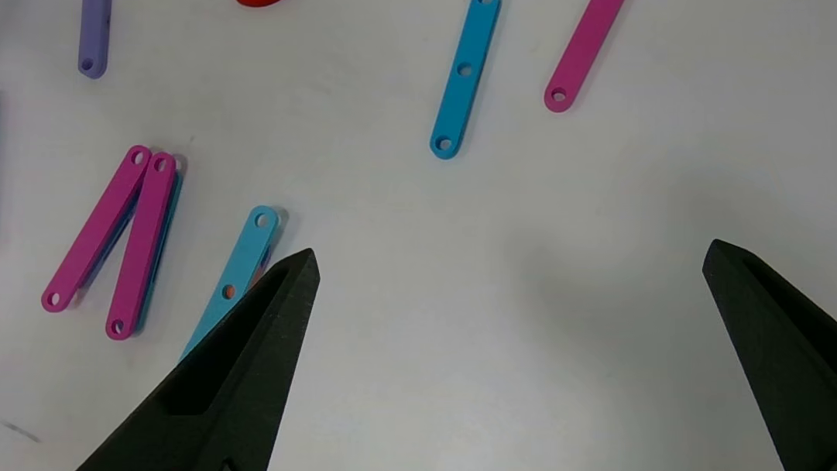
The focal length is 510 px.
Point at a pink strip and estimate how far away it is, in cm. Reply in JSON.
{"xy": [161, 173], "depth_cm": 33.9}
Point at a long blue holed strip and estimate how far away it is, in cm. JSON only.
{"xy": [460, 101], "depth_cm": 31.4}
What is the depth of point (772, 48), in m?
0.293
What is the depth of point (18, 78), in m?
0.391
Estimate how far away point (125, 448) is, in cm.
7.0
